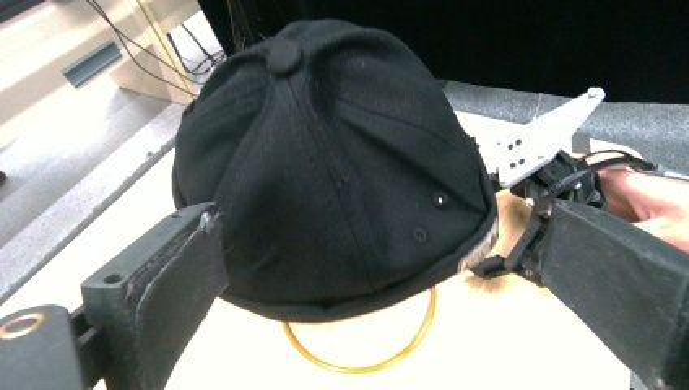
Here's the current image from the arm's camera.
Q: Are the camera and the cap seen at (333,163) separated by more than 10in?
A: no
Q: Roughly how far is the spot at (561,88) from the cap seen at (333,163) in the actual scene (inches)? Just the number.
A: 53.4
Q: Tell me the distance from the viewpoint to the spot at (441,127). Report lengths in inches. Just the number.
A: 6.9
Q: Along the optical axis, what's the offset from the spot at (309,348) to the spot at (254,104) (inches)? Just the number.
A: -6.1
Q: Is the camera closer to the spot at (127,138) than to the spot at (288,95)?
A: no
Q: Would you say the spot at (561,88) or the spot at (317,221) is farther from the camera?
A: spot at (561,88)
